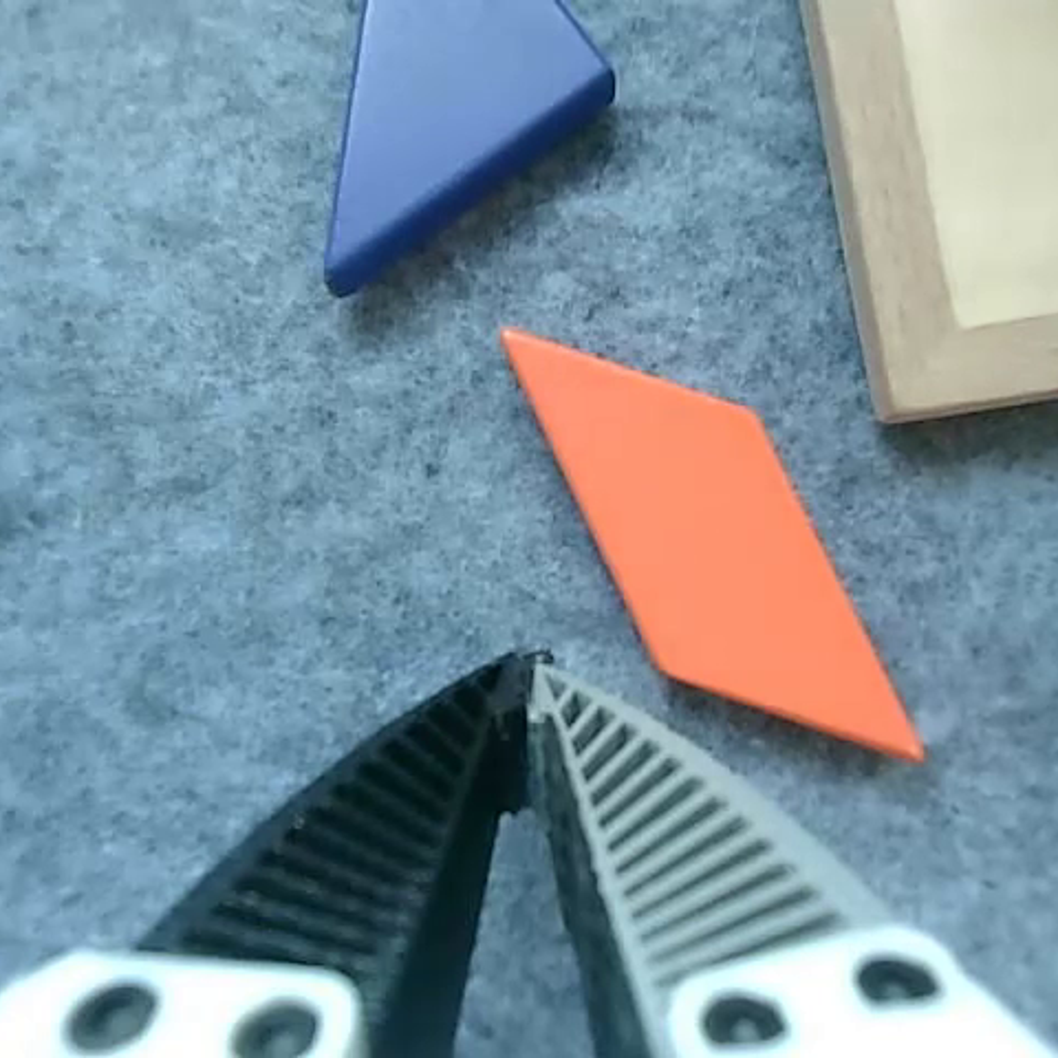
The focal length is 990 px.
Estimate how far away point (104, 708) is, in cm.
13.5
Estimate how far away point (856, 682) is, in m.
0.121
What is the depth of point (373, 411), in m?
0.134
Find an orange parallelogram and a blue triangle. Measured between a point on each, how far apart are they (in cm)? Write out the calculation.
Orange parallelogram: at (693, 512), depth ≈ 12.3 cm
Blue triangle: at (468, 87), depth ≈ 12.7 cm
Offset across the image ≈ 6.1 cm
Depth offset = 12.7 − 12.3 = 0.4 cm
Total distance = √(offset across the image² + depth offset²) = √(6.1² + 0.4²) = 6.1 cm
